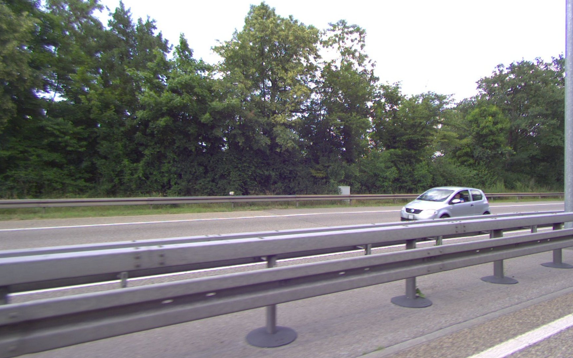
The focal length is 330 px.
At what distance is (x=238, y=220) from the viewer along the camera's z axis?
13386mm

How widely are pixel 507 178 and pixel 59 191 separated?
41.0 m

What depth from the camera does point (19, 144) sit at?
1577 cm

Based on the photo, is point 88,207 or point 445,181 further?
point 445,181

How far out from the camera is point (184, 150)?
20581 mm

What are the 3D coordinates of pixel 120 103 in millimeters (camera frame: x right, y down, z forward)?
(-8927, -3937, 17765)

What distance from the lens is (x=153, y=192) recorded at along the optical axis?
1846 cm

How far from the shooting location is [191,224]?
39.8 ft

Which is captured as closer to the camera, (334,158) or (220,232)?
(220,232)

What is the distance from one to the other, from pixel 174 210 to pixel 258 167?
6.74m

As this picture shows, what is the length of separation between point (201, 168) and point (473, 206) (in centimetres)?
1420

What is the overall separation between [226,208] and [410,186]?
17.8 meters

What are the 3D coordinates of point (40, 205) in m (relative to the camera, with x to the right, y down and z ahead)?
(-9.95, 1.02, 13.47)

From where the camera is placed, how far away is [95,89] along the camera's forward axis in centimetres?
1679

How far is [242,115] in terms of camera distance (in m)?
18.9

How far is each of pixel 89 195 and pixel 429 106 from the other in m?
24.7

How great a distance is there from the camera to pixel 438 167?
3351 centimetres

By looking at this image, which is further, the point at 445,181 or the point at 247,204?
the point at 445,181

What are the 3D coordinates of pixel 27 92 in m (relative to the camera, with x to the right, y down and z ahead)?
(-12.09, -3.89, 15.51)

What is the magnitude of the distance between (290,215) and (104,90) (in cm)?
1178

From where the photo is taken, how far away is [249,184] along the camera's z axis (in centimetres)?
2057

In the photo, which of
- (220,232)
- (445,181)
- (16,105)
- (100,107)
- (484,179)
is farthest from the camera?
(484,179)

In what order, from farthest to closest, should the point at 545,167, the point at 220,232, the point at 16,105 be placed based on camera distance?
1. the point at 545,167
2. the point at 16,105
3. the point at 220,232
